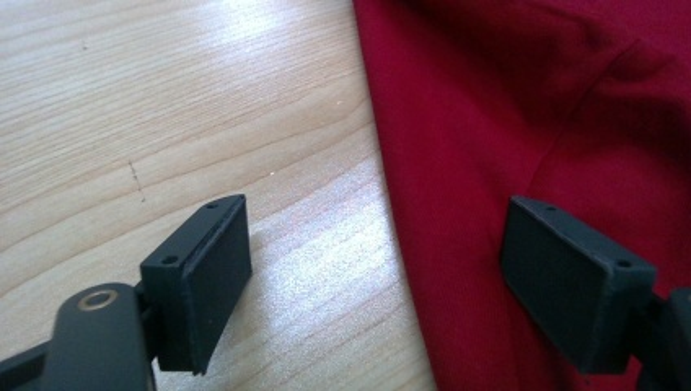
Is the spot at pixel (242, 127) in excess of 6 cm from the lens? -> Yes
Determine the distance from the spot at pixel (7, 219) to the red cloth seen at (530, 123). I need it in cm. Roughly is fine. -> 18
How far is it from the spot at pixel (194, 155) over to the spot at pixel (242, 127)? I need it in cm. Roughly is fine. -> 2
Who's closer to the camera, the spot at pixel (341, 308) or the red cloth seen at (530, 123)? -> spot at pixel (341, 308)
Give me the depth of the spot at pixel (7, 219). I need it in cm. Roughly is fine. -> 11
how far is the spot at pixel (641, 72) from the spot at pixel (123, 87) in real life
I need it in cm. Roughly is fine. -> 19
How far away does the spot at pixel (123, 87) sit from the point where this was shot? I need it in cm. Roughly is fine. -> 14
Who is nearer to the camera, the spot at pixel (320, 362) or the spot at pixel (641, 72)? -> spot at pixel (320, 362)
